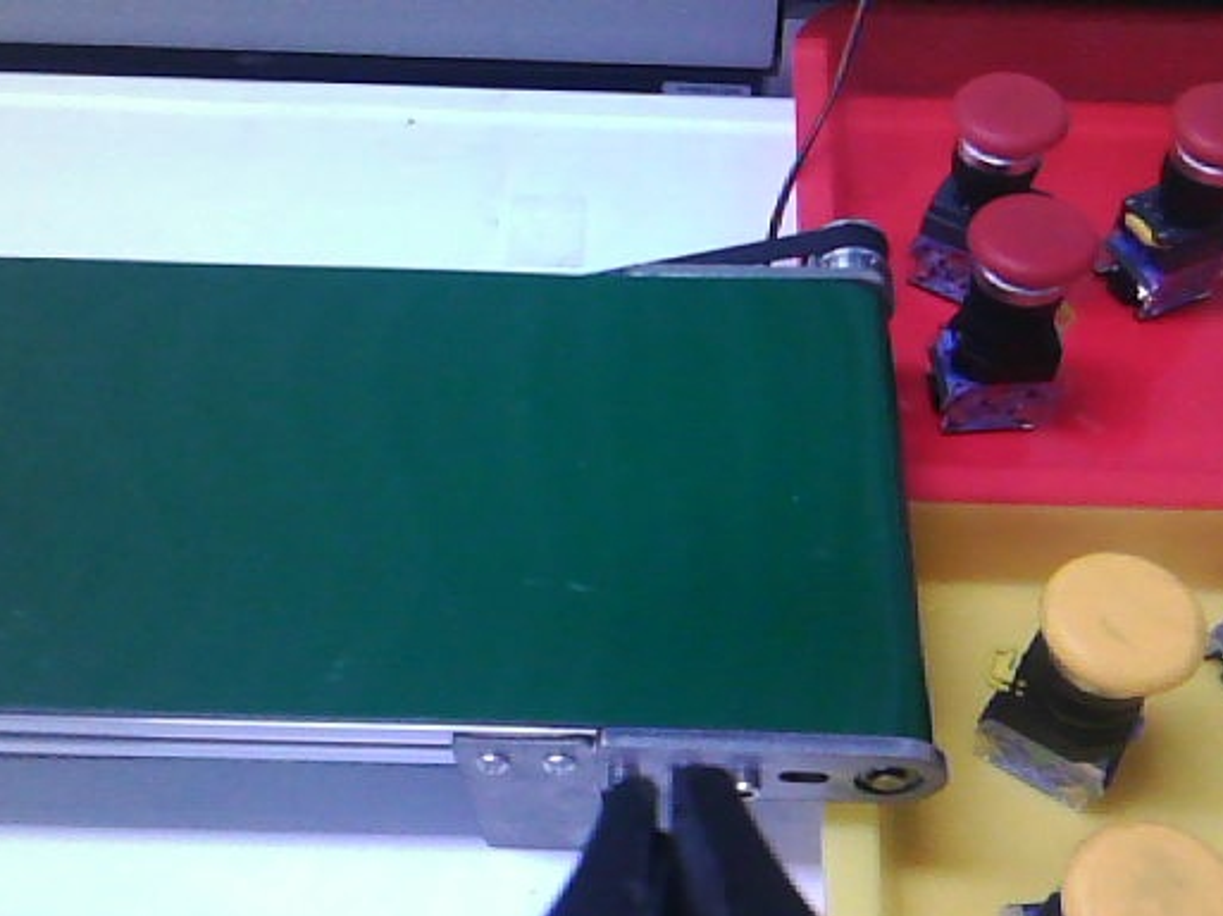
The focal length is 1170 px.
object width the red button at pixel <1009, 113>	4 centimetres
